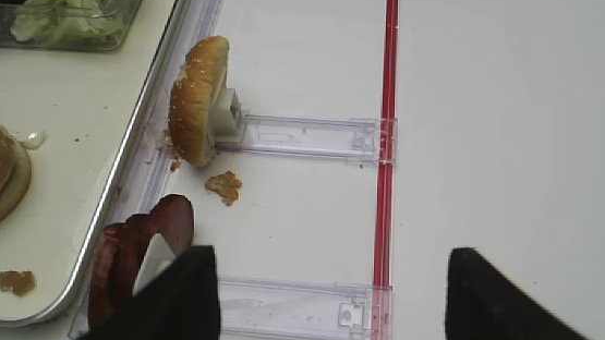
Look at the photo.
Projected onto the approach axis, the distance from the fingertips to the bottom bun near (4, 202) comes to 22.2 centimetres.
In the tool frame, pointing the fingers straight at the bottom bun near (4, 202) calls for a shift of 21.8 centimetres to the left and 9.6 centimetres down.
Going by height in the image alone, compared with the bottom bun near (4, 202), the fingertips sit lower.
